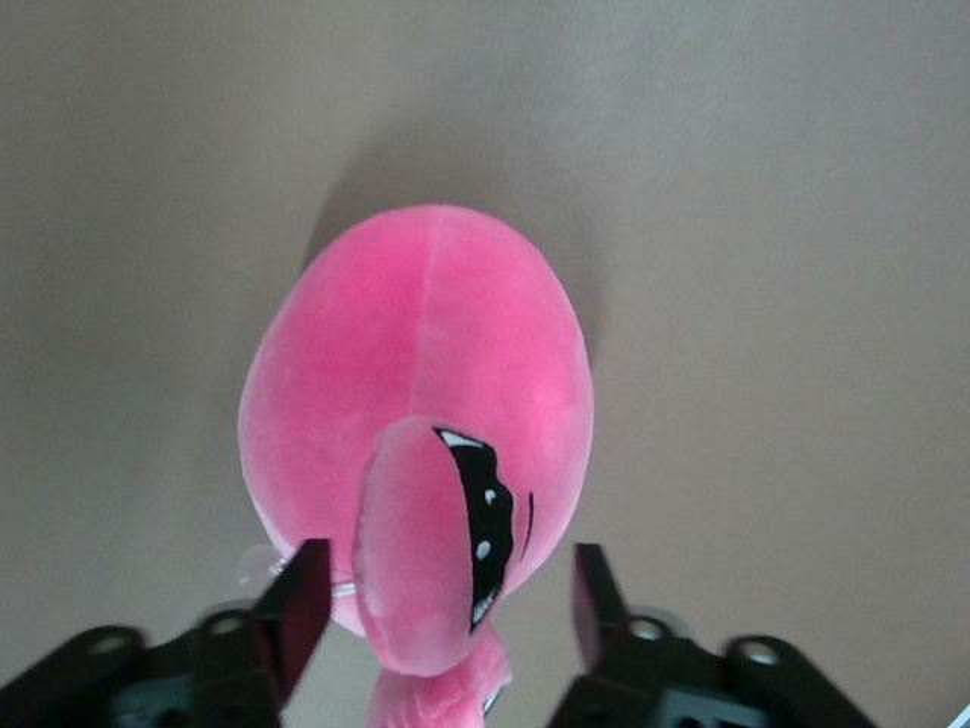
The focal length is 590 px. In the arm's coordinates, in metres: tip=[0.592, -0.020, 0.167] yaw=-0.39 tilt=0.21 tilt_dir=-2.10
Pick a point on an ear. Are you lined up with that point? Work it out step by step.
Ear: pixel (429, 575)
Spot straight below the gripper: (452, 592)
Error right in the picture: about -0.003 m
Error up in the picture: about 0.023 m
Picture right, in the arm's axes = (cos(yaw), sin(yaw)) = (cos(-0.39), sin(-0.39)) = (0.925, -0.380)
Picture up, in the arm's axes = (-sin(yaw), cos(yaw)) = (0.380, 0.925)
Move = error right * picture right + error up * picture up = -0.003 * (0.925, -0.380) + 0.023 * (0.380, 0.925) = (0.006, 0.022) m
Goal = tip + move = (0.592, -0.020) + (0.006, 0.022) = (0.598, 0.002) m
Distance to move = sqrt(0.006^2 + 0.022^2) = 0.023 m
Lined up (within 0.02 m)? 0.023 >= 0.02, so no
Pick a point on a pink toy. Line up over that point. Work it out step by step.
Pink toy: pixel (416, 413)
Spot straight below the gripper: (452, 592)
Error right in the picture: about -0.010 m
Error up in the picture: about 0.047 m
Picture right, in the arm's axes = (cos(yaw), sin(yaw)) = (cos(-0.39), sin(-0.39)) = (0.925, -0.380)
Picture up, in the arm's axes = (-sin(yaw), cos(yaw)) = (0.380, 0.925)
Move = error right * picture right + error up * picture up = -0.010 * (0.925, -0.380) + 0.047 * (0.380, 0.925) = (0.009, 0.047) m
Goal = tip + move = (0.592, -0.020) + (0.009, 0.047) = (0.601, 0.027) m
Distance to move = sqrt(0.009^2 + 0.047^2) = 0.048 m
Lined up before the move (within 0.02 m)? 0.048 >= 0.02, so no
